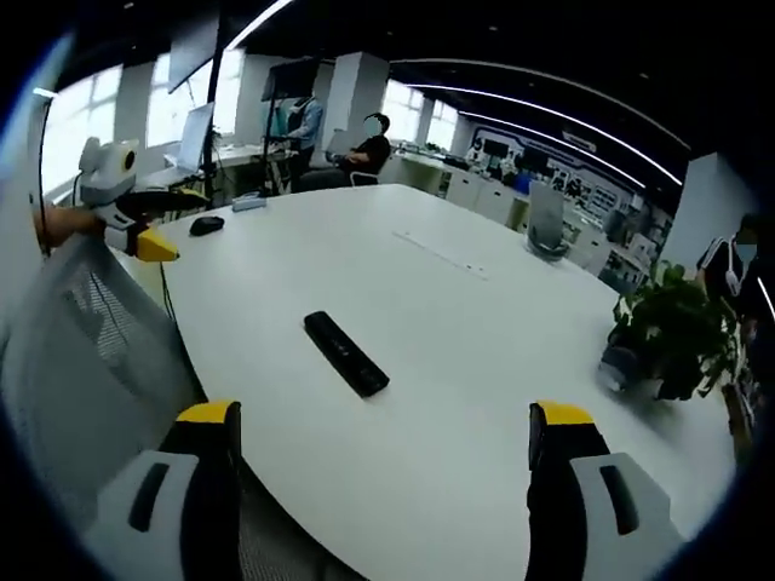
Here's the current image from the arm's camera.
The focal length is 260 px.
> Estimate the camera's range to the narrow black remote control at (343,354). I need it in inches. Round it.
Depth: 13 in.
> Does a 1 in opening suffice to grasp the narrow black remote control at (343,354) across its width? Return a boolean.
false
